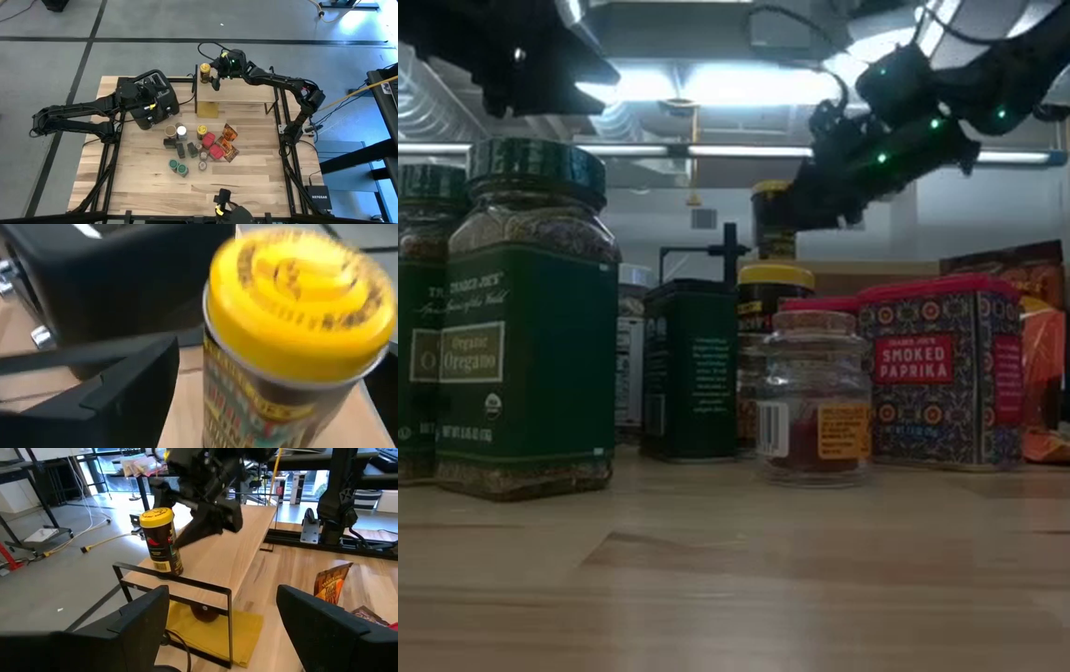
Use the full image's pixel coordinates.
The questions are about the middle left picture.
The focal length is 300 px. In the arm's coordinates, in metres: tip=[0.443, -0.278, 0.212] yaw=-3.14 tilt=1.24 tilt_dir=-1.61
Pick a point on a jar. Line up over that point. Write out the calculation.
Jar: pixel (292, 347)
Going straight down, the gripper lands at: (269, 352)
Error right in the picture: about -0.004 m
Error up in the picture: about -0.030 m
Picture right, in the arm's axes = (cos(yaw), sin(yaw)) = (cos(-3.14), sin(-3.14)) = (-1.000, -0.002)
Picture up, in the arm's axes = (-sin(yaw), cos(yaw)) = (0.002, -1.000)
Move = error right * picture right + error up * picture up = -0.004 * (-1.000, -0.002) + (-0.030) * (0.002, -1.000) = (0.004, 0.030) m
New position = tip + move = (0.443, -0.278) + (0.004, 0.030) = (0.447, -0.248) m
Length of the move = sqrt(0.004^2 + 0.030^2) = 0.030 m
Lined up before moving (within 0.02 m)? 0.030 >= 0.02, so no
